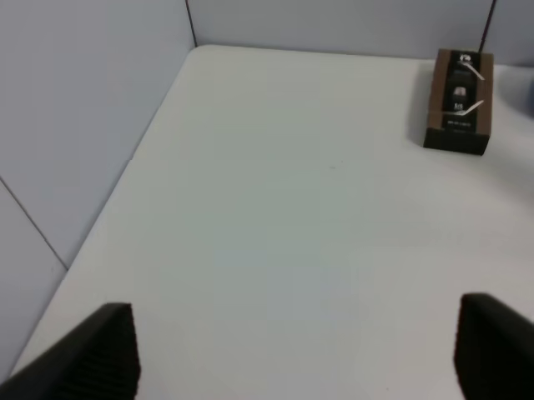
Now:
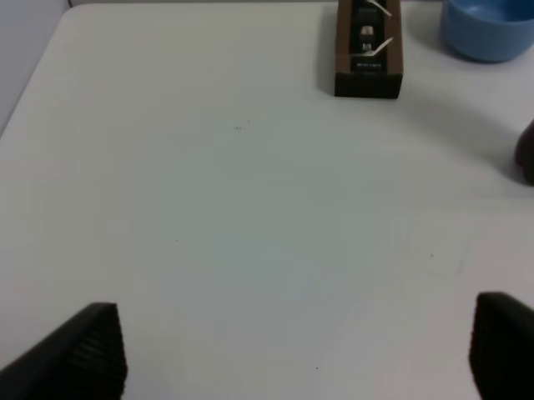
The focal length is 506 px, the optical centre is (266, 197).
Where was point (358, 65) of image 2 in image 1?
[449, 122]
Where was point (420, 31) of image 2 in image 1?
[510, 94]
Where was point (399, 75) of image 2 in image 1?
[486, 136]
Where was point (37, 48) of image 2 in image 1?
[167, 81]
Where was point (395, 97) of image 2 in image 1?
[481, 154]
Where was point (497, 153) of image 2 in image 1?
out of view
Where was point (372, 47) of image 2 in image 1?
[463, 108]
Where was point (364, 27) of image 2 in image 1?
[457, 88]
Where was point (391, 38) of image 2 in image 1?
[482, 101]
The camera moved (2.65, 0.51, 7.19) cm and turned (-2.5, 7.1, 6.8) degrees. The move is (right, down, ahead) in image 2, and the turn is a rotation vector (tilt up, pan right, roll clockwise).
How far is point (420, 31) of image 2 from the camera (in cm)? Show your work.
Same point in image 1: (510, 94)
Lens distortion: small
Corrected for the turn = (510, 94) rotated by (2.5, -7.1, -6.8) degrees = (425, 53)
Parallax in y = 53 - 31 = 22 px
Pixels from centre = 53 - 197 = -144 px
Depth = (focal length * move down - pixels from centre * move ahead) / parallax = (506 * 0.51 - (-144) * 7.19) / 22 = (258.06 - (-1035.36)) / 22 = 1293.42 / 22 = 58.8 cm
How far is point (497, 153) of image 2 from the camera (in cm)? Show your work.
Same point in image 1: out of view, so can't triangulate
Depth by eye ≈ 46.9 cm
